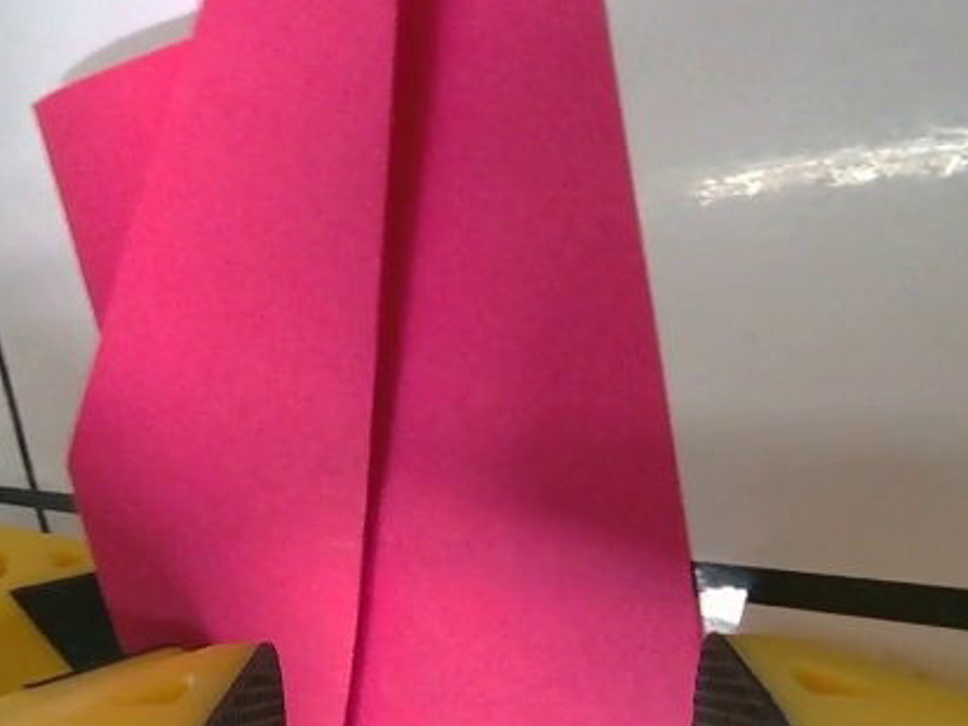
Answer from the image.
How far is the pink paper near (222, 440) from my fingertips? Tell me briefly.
The Euclidean distance from the gripper fingertips to the pink paper near (222, 440) is 2.0 in.
